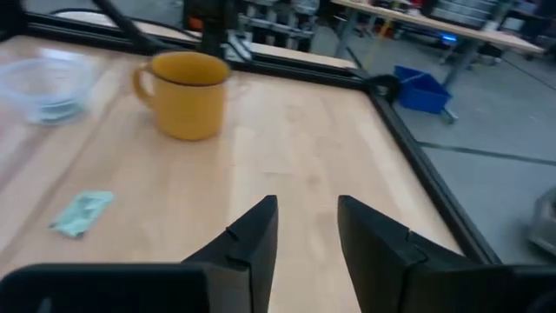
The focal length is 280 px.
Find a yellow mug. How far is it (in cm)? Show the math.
Position in the image: (189, 74)
Edges: (171, 135), (185, 51)
Span in the image = sqrt((185 - 171)**2 + (135 - 51)**2) = 85 px
Physical span ~ 12.7 cm
Distance from the camera = focal length * physical span / span in the image = 280 * 12.7 / 85 = 41.8 cm
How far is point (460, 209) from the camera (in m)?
0.39
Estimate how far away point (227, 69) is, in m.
0.40
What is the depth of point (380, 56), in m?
3.51
